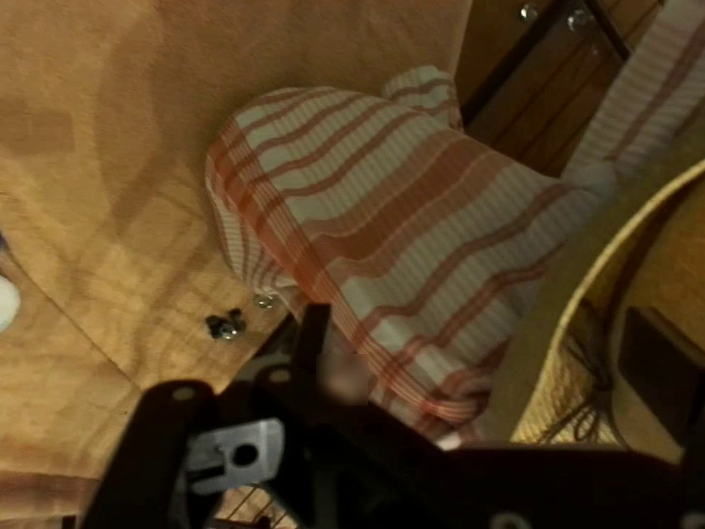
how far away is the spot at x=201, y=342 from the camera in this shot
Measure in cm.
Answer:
61.6 cm
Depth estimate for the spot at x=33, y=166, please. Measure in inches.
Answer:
18.3 in
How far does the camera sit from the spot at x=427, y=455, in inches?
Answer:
3.3 in
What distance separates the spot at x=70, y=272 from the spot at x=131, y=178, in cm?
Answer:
11.2 cm
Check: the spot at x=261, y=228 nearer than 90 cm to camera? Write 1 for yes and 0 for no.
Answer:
1
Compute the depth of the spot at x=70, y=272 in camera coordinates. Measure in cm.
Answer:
52.2 cm
